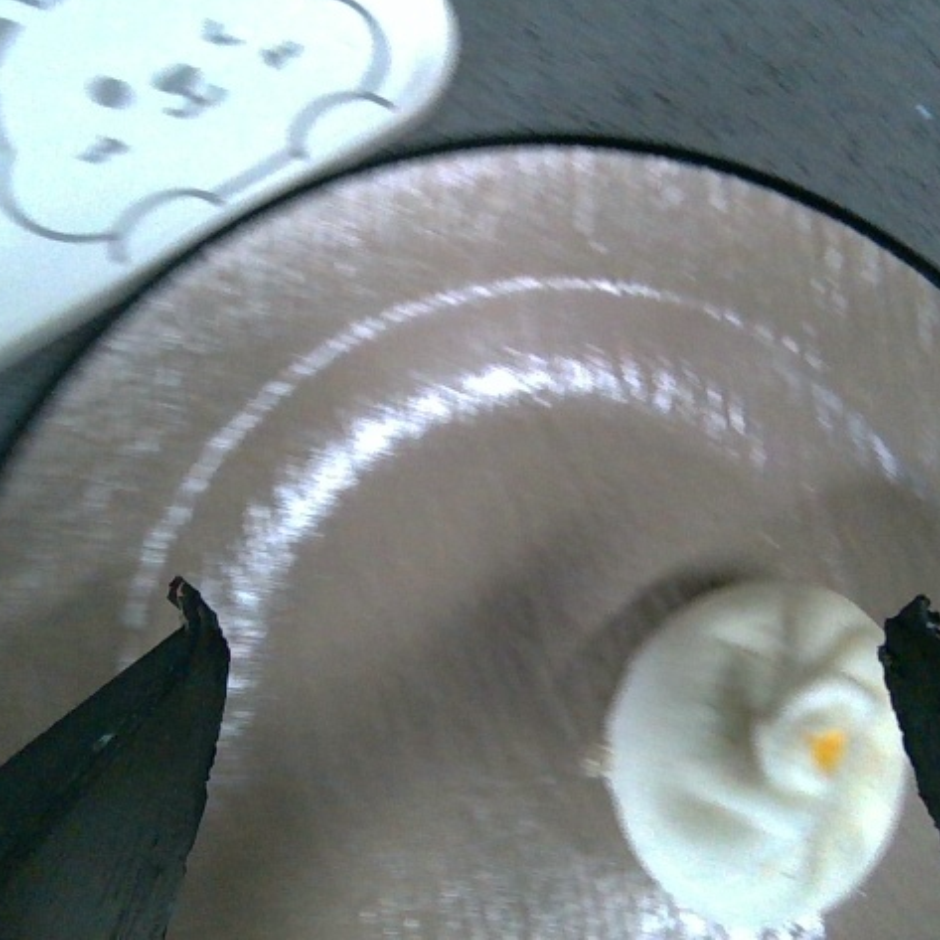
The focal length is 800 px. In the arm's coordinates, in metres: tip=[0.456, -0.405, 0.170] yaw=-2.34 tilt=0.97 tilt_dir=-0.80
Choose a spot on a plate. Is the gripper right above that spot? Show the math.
Plate: at (479, 404)
Where the gripper would land: (502, 713)
Gap right in the picture ≈ -0.006 m
Gap up in the picture ≈ 0.061 m
Picture right, in the arm's axes = (cos(yaw), sin(yaw)) = (cos(-2.34), sin(-2.34)) = (-0.696, -0.718)
Picture up, in the arm's axes = (-sin(yaw), cos(yaw)) = (0.718, -0.696)
Move = gap right * picture right + gap up * picture up = -0.006 * (-0.696, -0.718) + 0.061 * (0.718, -0.696) = (0.048, -0.038) m
Goal = tip + move = (0.456, -0.405) + (0.048, -0.038) = (0.504, -0.443) m
Distance to move = sqrt(0.048^2 + (-0.038)^2) = 0.061 m
Lined up (within 0.02 m)? 0.061 >= 0.02, so no
